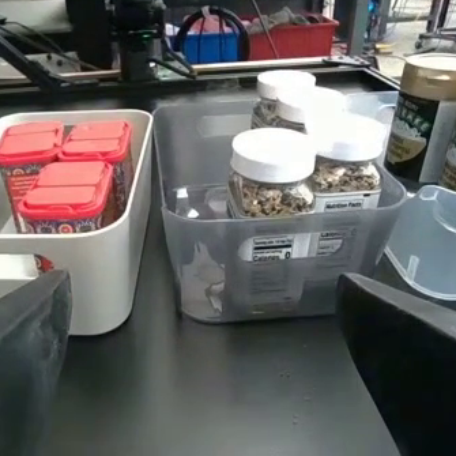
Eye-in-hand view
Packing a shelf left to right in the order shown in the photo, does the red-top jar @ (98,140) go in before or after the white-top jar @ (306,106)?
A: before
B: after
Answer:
A: before
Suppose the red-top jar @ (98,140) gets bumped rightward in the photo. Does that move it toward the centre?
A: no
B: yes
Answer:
B: yes
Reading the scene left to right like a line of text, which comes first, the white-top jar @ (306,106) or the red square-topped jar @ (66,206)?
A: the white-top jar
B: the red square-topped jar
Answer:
B: the red square-topped jar
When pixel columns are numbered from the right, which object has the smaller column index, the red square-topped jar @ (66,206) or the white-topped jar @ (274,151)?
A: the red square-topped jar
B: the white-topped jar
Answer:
B: the white-topped jar
